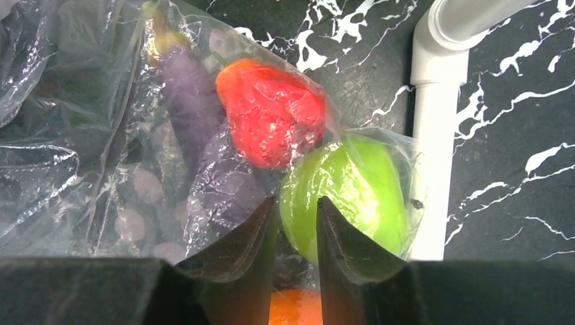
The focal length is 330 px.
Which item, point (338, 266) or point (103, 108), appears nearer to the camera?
point (338, 266)

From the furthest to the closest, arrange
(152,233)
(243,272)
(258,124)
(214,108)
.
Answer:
(152,233) > (214,108) > (258,124) > (243,272)

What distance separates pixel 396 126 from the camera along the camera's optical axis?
0.231m

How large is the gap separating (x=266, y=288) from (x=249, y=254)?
38mm

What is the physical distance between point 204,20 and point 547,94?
24.2 cm

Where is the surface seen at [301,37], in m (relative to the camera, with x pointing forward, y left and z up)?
(0.233, -0.010, 0.089)

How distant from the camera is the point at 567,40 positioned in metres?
0.210

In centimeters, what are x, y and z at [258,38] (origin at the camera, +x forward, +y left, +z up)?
(23.7, 2.1, 8.9)

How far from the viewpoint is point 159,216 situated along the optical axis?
0.249 m

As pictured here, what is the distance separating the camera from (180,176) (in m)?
0.238

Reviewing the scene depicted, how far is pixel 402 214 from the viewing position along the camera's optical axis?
0.559 feet

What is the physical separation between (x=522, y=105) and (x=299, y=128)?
15.8 cm

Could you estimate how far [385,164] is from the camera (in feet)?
0.567

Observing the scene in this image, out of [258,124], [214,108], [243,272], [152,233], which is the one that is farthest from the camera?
[152,233]

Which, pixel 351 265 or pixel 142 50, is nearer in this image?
pixel 351 265

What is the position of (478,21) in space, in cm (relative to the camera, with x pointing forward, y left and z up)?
(14.5, -8.7, 6.4)

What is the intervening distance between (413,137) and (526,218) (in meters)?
0.103

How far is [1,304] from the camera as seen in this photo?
3.2 cm

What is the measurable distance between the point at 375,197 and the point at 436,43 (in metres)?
0.095

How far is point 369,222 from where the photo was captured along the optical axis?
0.161m

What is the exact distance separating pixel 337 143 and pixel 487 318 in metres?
0.148

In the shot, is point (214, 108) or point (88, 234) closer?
point (214, 108)

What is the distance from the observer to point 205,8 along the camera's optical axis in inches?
9.43
